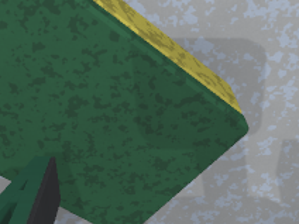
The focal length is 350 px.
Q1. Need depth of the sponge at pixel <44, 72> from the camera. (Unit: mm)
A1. Depth: 84 mm.

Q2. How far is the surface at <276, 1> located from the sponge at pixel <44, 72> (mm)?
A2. My estimate is 69 mm.

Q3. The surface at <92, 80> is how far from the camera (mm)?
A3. Depth: 86 mm.

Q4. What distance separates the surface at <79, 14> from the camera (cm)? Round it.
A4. Around 8 cm.

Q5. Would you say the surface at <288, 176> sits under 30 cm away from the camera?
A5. yes

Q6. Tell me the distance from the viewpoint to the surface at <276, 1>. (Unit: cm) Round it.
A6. The camera is 10 cm from the surface at <276, 1>.

